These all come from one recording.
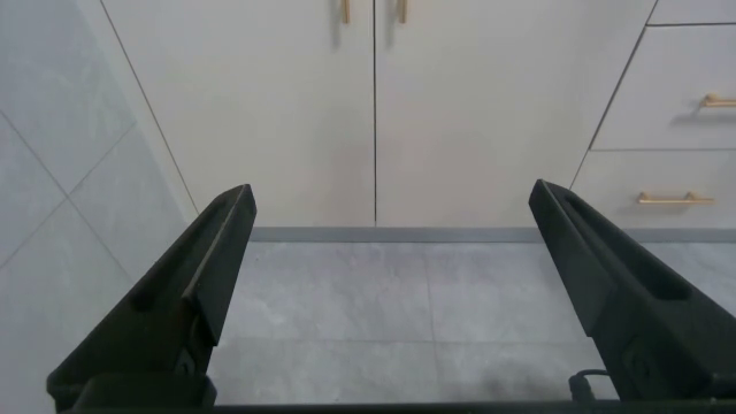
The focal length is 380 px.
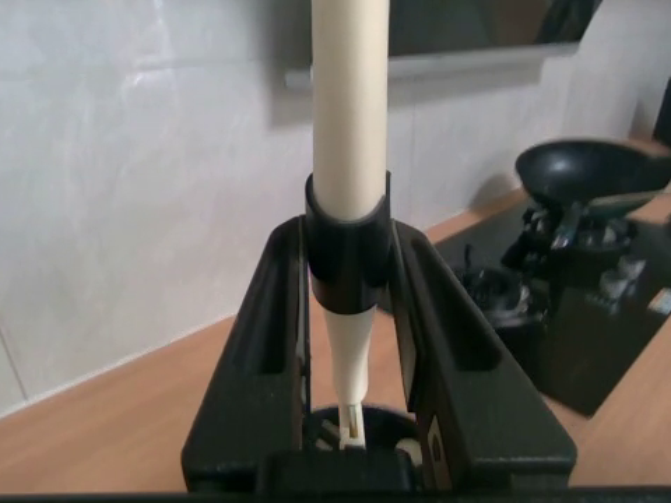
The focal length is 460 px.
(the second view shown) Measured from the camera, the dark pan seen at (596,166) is 107.4 centimetres away.
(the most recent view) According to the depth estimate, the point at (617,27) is 137.3 centimetres from the camera.
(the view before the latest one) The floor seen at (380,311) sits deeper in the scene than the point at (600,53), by 29.2 centimetres.
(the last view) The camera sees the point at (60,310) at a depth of 59.0 centimetres.
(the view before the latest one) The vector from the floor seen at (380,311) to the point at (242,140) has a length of 49.0 centimetres.
